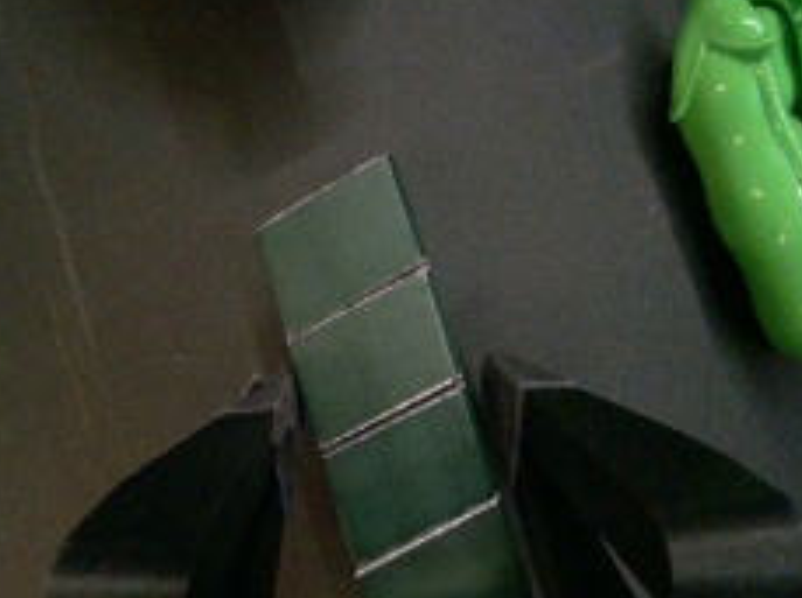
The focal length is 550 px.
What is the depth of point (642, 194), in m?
0.160
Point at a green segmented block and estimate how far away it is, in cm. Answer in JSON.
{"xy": [390, 421], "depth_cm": 12.4}
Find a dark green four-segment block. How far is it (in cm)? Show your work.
Location: (355, 257)
Opposite edges: (273, 285), (405, 205)
Size in pixels = √((405 - 273)² + (285 - 205)²) = 154 px
True size ≈ 3.4 cm
Depth = focal length · true size / size in pixels = 550 · 3.4 / 154 = 12.1 cm
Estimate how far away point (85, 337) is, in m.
0.170
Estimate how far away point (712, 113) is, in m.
0.143
